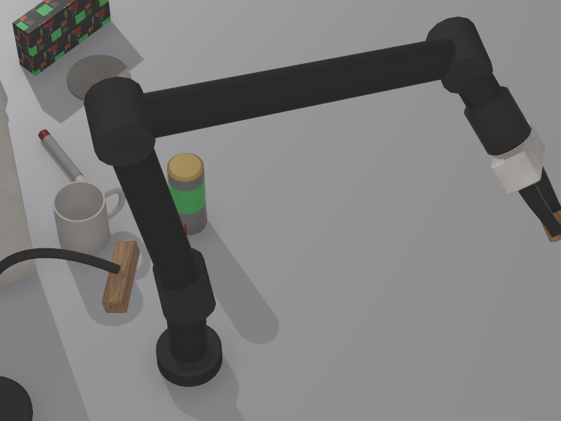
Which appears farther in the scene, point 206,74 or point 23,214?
point 206,74

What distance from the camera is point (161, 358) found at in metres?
2.221

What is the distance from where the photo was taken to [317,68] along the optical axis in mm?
1987

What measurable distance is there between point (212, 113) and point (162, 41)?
0.779 meters

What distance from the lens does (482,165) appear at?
2.480 meters

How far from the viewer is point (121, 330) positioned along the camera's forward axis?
7.517 feet

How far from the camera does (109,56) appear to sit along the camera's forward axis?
2617 mm

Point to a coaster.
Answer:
(93, 73)

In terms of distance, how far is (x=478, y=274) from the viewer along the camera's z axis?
235.3cm

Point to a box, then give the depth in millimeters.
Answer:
(56, 30), 2571 millimeters

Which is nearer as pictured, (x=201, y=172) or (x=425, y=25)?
(x=201, y=172)

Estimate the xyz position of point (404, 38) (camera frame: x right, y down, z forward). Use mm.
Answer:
(202, -282, 2649)

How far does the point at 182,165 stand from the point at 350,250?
28.2 cm

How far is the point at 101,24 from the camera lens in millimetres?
2657

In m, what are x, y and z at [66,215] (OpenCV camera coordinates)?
(-0.316, 0.007, 2.389)

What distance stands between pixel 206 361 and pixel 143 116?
50.9cm

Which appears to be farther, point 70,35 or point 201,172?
point 70,35

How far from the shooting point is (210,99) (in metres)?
1.886

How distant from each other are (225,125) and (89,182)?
0.279 metres
